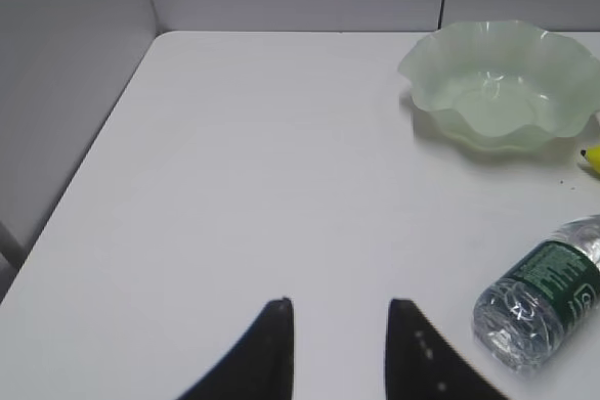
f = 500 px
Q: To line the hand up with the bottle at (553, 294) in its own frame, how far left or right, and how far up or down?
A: In the tool frame, pointing the fingers straight at the bottle at (553, 294) calls for a shift of 5.8 inches right and 4.2 inches down.
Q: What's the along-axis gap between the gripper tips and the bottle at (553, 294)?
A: Along where the gripper points, the separation between its tips and the bottle at (553, 294) is 7.8 inches.
